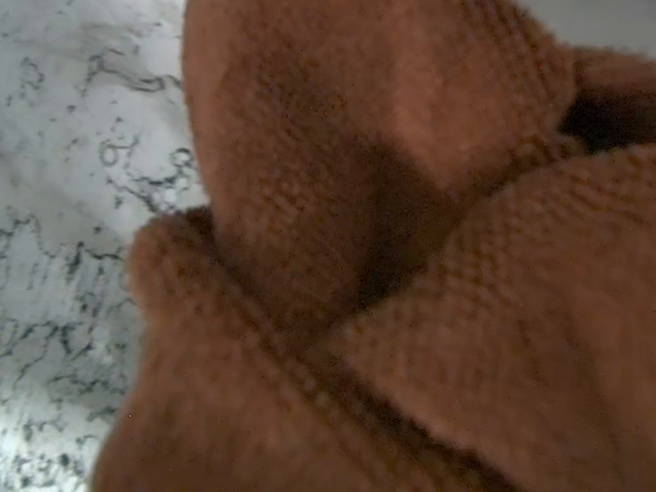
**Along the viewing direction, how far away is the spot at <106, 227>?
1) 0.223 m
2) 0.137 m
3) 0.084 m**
2)

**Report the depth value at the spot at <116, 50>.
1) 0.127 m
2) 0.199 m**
1)

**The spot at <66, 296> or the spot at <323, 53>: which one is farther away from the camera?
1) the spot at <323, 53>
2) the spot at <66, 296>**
2)

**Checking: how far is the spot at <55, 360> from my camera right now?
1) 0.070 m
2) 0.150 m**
2)

